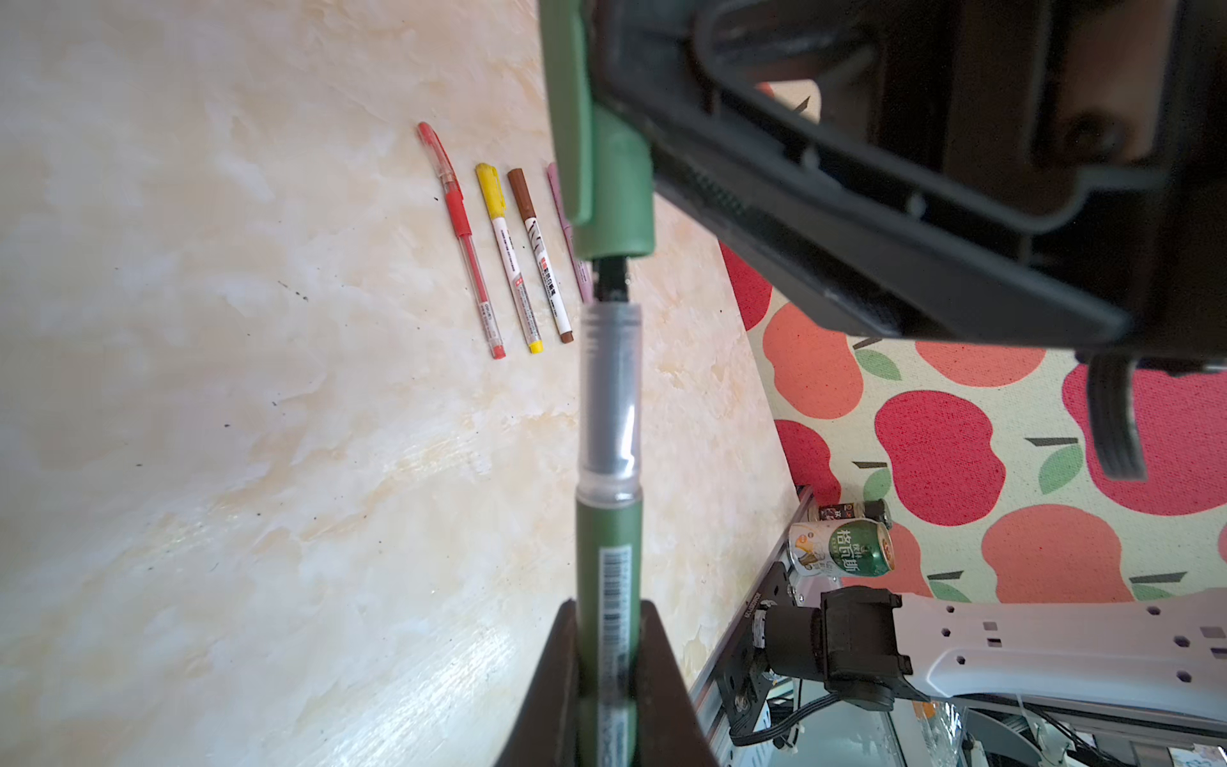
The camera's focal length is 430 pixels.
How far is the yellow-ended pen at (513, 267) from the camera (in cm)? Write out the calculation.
Physical span ~ 14.1 cm
Edge pixels: (484, 163), (538, 352)
Span in the image = sqrt((538 - 484)**2 + (352 - 163)**2) = 197 px
Depth = focal length * physical span / span in the image = 430 * 14.1 / 197 = 30.8 cm
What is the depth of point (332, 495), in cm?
21.0
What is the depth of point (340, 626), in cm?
19.9
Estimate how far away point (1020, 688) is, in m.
0.314
